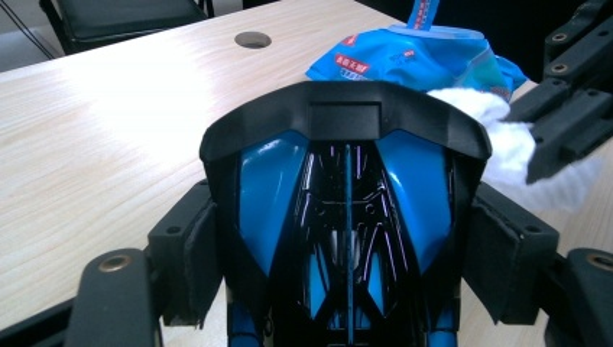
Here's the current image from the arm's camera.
<question>Would the spot at (369, 90) be farther from the viewpoint than the spot at (22, 297)? Reply YES or NO.</question>
<answer>NO</answer>
<question>Would the spot at (567, 116) be farther from the viewpoint than the spot at (336, 127)? Reply YES or NO.</question>
<answer>YES</answer>
<question>Would the spot at (333, 321) be farther from the viewpoint than the spot at (265, 15)? Reply YES or NO.</question>
<answer>NO</answer>
